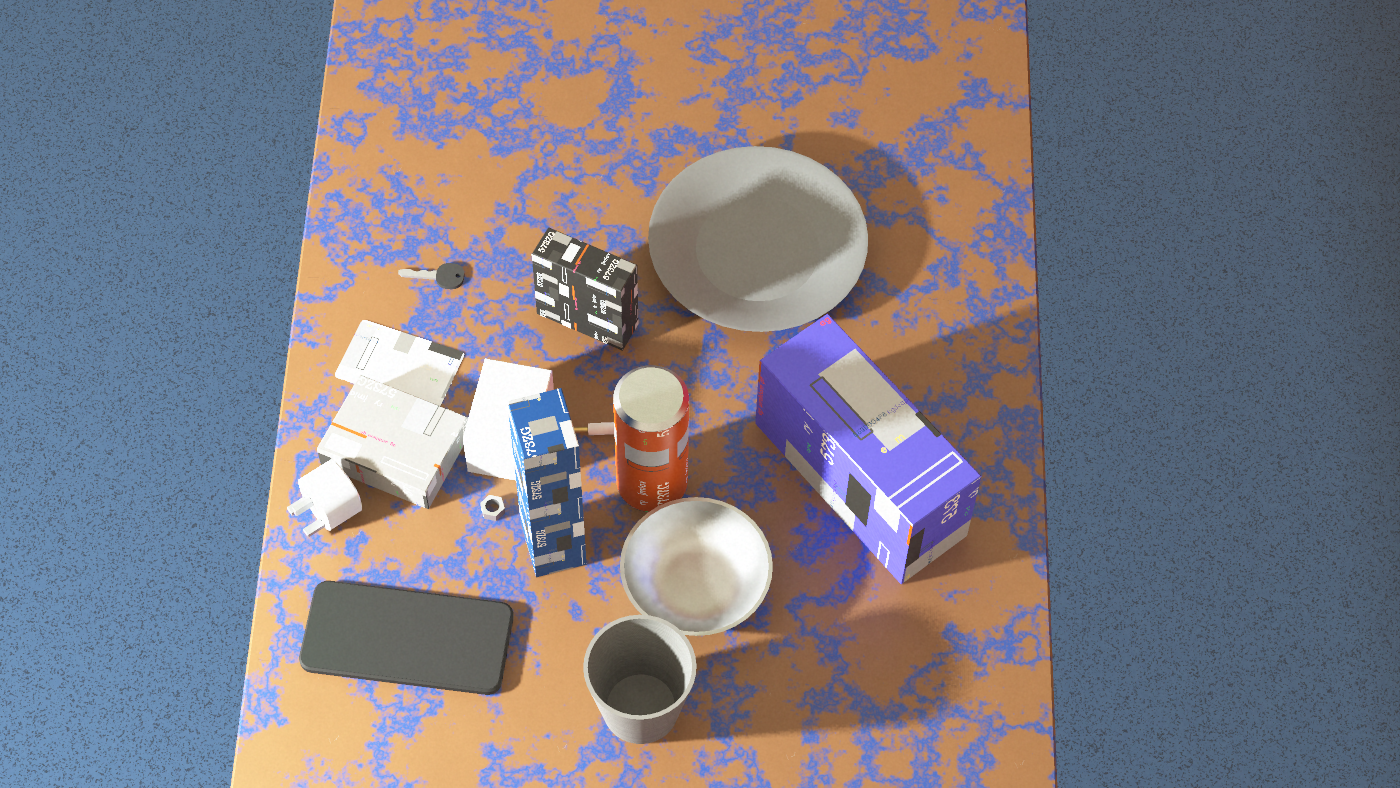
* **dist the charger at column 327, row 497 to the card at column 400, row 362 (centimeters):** 15
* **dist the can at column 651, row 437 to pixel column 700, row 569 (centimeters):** 13
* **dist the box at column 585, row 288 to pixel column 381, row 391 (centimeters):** 17
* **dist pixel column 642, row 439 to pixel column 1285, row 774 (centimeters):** 116
